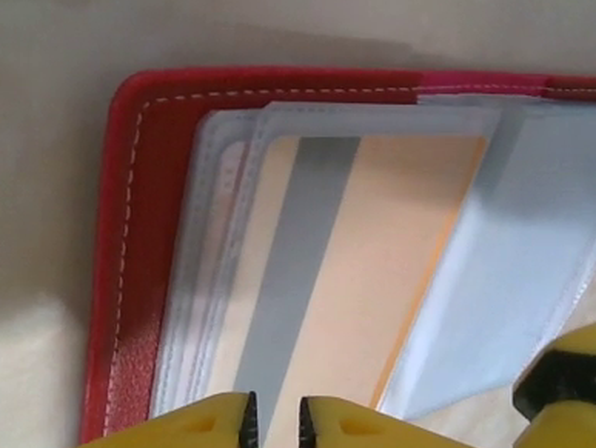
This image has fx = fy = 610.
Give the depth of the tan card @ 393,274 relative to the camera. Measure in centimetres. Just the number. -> 12.9
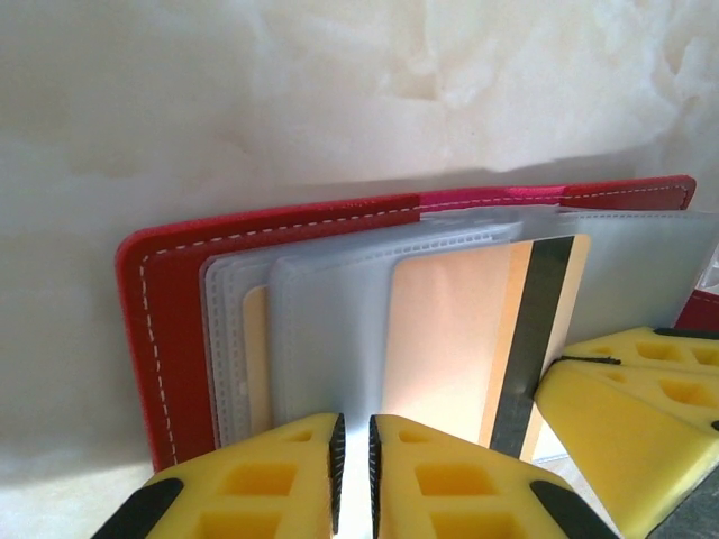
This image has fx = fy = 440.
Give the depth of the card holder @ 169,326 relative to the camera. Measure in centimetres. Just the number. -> 7.2
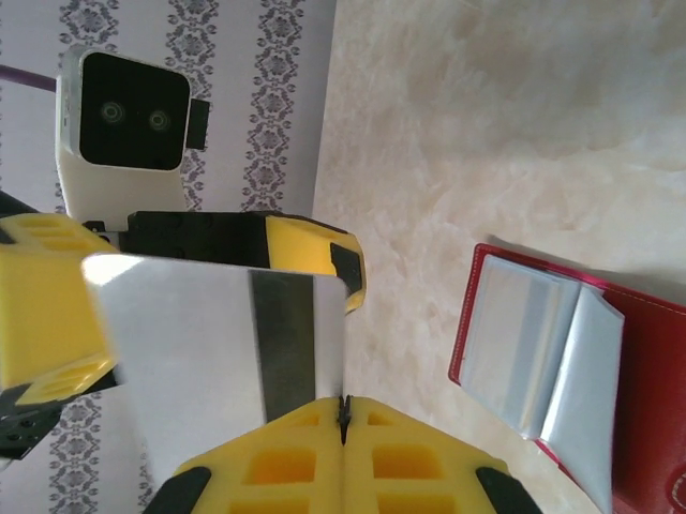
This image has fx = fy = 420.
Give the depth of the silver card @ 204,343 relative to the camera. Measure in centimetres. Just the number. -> 10.3
